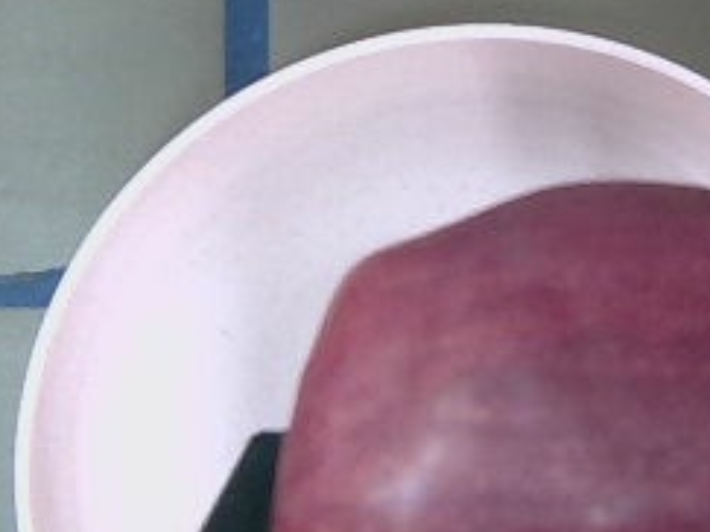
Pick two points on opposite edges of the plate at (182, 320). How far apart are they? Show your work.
Physical size ≈ 16.0 cm
Opposite edges: (18, 430), (696, 75)
Size in the image = √((696 − 18)² + (430 − 75)²) = 765 px
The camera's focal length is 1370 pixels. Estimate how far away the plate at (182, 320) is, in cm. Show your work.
Distance from the camera = focal length × physical size / size in the image = 1370 × 16.0 / 765 = 28.7 cm
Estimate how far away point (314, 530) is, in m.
0.118
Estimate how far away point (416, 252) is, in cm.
14.1
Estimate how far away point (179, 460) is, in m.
0.309
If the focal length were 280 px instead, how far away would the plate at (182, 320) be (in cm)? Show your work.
Distance from the camera = focal length × physical size / size in the image = 280 × 16.0 / 765 = 5.9 cm
